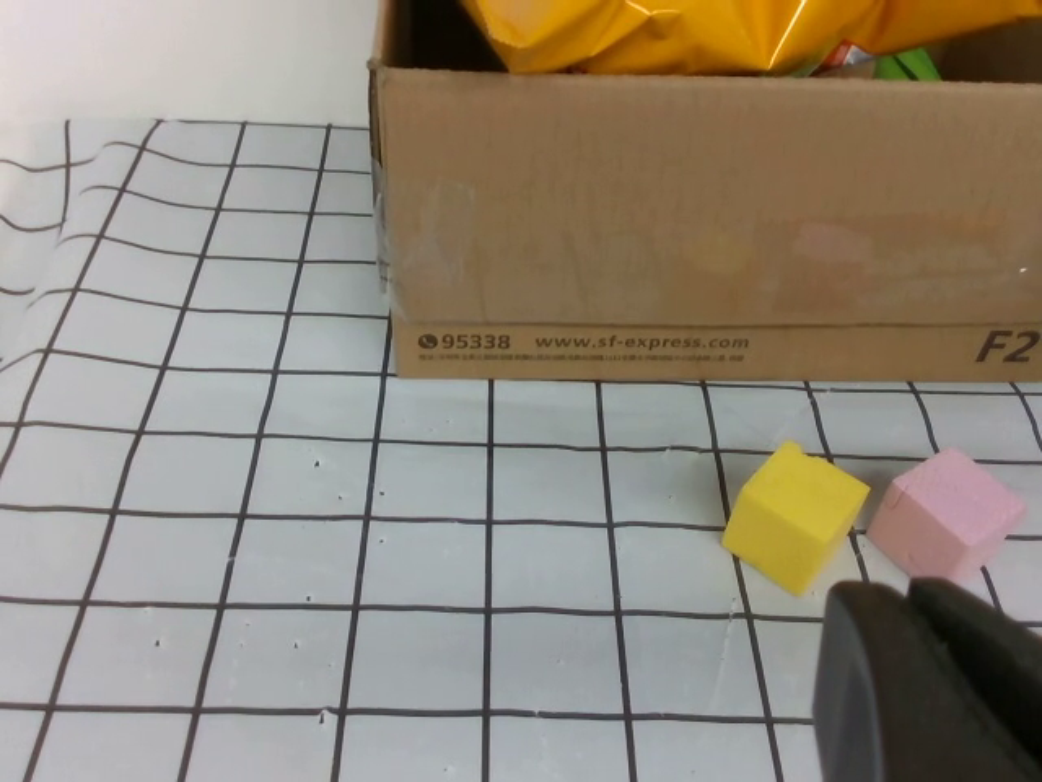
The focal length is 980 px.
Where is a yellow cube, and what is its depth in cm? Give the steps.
Location: (798, 509)
Edge pixels: (756, 567), (827, 462)
Span in pixels = √((827 − 756)² + (567 − 462)²) = 127 px
Real span ≈ 4.9 cm
Depth = focal length × real span / span in pixels = 980 × 4.9 / 127 = 37.8 cm
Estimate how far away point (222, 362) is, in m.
0.458
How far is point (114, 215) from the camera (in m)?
0.528
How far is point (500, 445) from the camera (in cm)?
43.0
